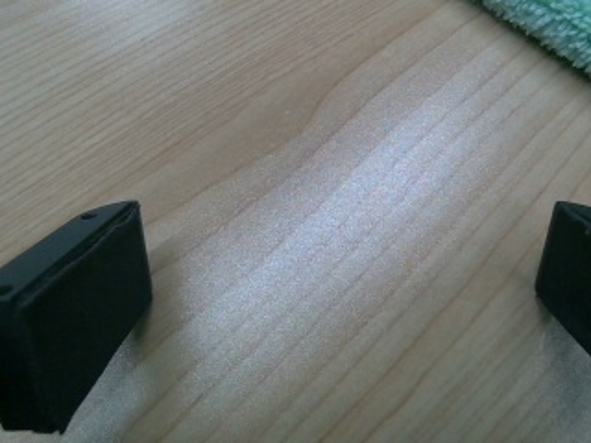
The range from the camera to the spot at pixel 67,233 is 0.071 meters.
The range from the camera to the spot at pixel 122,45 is 0.130 meters.
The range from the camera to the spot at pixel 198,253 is 0.102 meters.
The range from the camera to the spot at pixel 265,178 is 0.109 meters.
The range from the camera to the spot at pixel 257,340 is 0.093 meters.
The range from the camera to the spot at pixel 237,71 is 0.124 meters.
